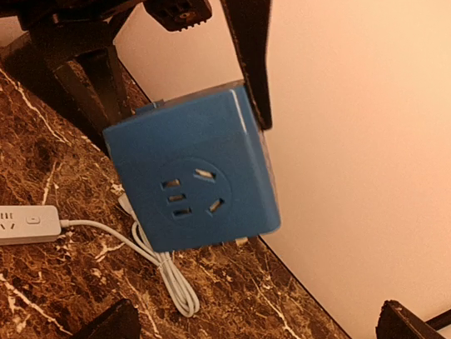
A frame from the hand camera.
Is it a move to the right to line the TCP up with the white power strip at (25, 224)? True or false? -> False
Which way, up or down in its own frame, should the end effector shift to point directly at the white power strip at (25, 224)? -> You'd move down.
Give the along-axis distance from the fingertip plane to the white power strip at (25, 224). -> Roughly 15.1 centimetres ahead of the tips.
